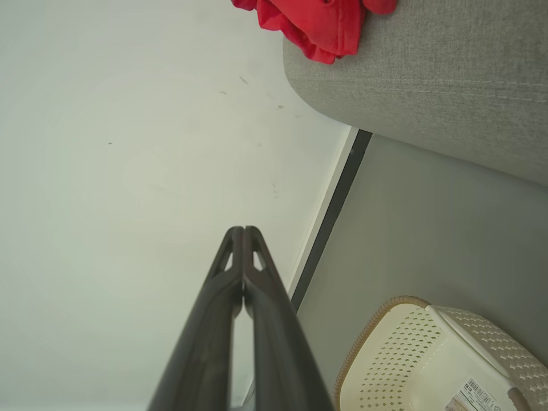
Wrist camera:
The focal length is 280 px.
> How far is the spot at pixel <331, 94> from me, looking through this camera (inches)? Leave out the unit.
14.1
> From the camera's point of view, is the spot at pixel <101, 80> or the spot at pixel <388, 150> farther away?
spot at pixel <388, 150>
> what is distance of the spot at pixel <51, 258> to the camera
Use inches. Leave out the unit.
24.6
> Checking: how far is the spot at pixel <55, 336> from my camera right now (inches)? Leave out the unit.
28.1
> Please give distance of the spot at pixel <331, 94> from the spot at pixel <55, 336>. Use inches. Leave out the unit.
37.1
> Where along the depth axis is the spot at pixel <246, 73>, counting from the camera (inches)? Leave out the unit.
23.2
